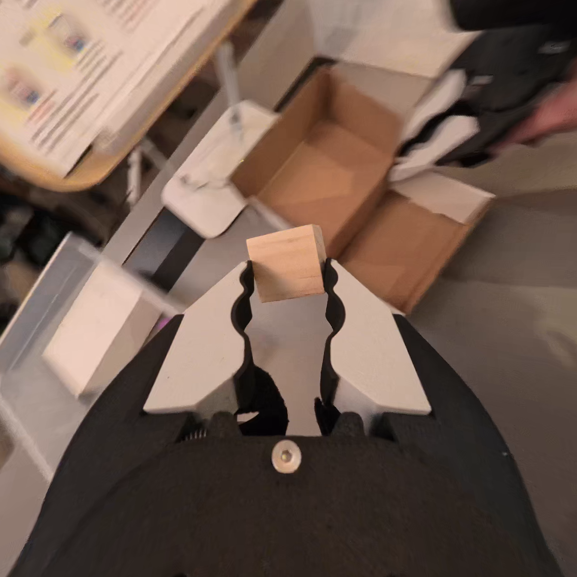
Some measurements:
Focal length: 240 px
**Question:** How far off is the open mailer box near [318, 162] from whoever took this picture? Reply in plain English.
**Answer:** The open mailer box near [318, 162] sits 28.3 centimetres from the camera.

**Question:** Tell me the distance from the viewpoint to pixel [267, 423]. Reply in plain English.
**Answer:** The distance between the camera and pixel [267, 423] comes out to 29.7 centimetres.

**Question:** What's the distance to the shut white mailer box near [99, 337] from the camera position? Reply in plain English.
**Answer:** The distance from the camera to the shut white mailer box near [99, 337] is 33.8 centimetres.

**Question:** How far is it from the plain wooden cube near [287, 265] over to pixel [3, 95]? Reply in plain English.
**Answer:** Straight-line distance, the plain wooden cube near [287, 265] to pixel [3, 95]: 31.1 centimetres.

**Question:** What's the depth to pixel [113, 412]? Reply in plain English.
**Answer:** Looking through the camera, pixel [113, 412] is about 6.1 centimetres away.

